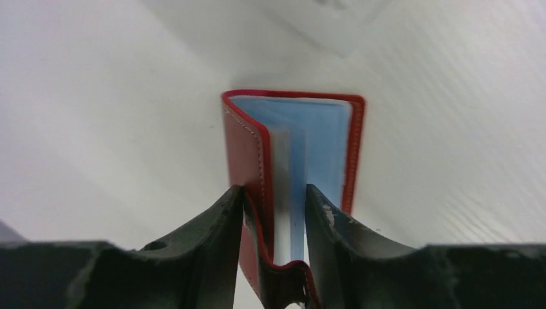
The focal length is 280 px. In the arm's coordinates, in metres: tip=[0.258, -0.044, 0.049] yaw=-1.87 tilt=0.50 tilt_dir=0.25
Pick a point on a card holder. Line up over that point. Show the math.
Card holder: pixel (311, 154)
Spot straight below the gripper: (273, 190)
Gap right in the image ≈ 0.015 m
Gap up in the image ≈ 0.011 m
Image right, in the arm's axes = (cos(yaw), sin(yaw)) = (cos(-1.87), sin(-1.87)) = (-0.295, -0.956)
Image up, in the arm's axes = (-sin(yaw), cos(yaw)) = (0.956, -0.295)
Move = gap right × image right + gap up × image up = 0.015 × (-0.295, -0.956) + 0.011 × (0.956, -0.295) = (0.006, -0.018) m
New position = tip + move = (0.258, -0.044) + (0.006, -0.018) = (0.264, -0.062) m
Length of the move = √(0.006² + (-0.018)²) = 0.019 m
Already lined up (within 0.02 m)? 0.019 < 0.02, so yes
